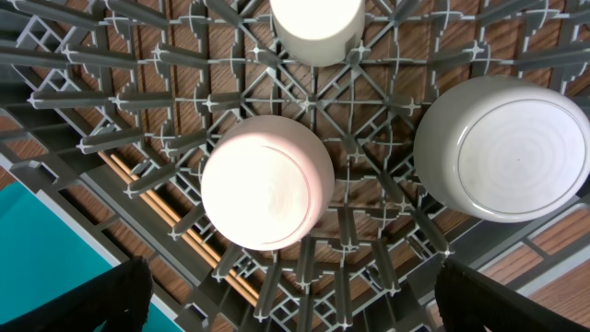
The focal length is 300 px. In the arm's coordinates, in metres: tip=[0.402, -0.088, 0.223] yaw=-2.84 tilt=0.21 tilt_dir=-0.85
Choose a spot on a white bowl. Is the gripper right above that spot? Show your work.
White bowl: at (267, 183)
Spot straight below the gripper: (308, 169)
Offset right in the picture: about -0.031 m
Offset up in the picture: about -0.011 m
Picture right, in the arm's axes = (cos(yaw), sin(yaw)) = (cos(-2.84), sin(-2.84)) = (-0.955, -0.297)
Picture up, in the arm's axes = (-sin(yaw), cos(yaw)) = (0.297, -0.955)
Move = offset right * picture right + offset up * picture up = -0.031 * (-0.955, -0.297) + (-0.011) * (0.297, -0.955) = (0.026, 0.020) m
Goal = tip + move = (0.402, -0.088) + (0.026, 0.020) = (0.428, -0.068) m
Length of the move = sqrt(0.026^2 + 0.020^2) = 0.033 m
Lined up (within 0.02 m)? 0.033 >= 0.02, so no
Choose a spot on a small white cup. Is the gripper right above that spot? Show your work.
Small white cup: at (502, 141)
Spot straight below the gripper: (308, 169)
Offset right in the picture: about 0.134 m
Offset up in the picture: about 0.024 m
Picture right, in the arm's axes = (cos(yaw), sin(yaw)) = (cos(-2.84), sin(-2.84)) = (-0.955, -0.297)
Picture up, in the arm's axes = (-sin(yaw), cos(yaw)) = (0.297, -0.955)
Move = offset right * picture right + offset up * picture up = 0.134 * (-0.955, -0.297) + 0.024 * (0.297, -0.955) = (-0.121, -0.063) m
Goal = tip + move = (0.402, -0.088) + (-0.121, -0.063) = (0.281, -0.151) m
Length of the move = sqrt((-0.121)^2 + (-0.063)^2) = 0.136 m
Lined up (within 0.02 m)? 0.136 >= 0.02, so no
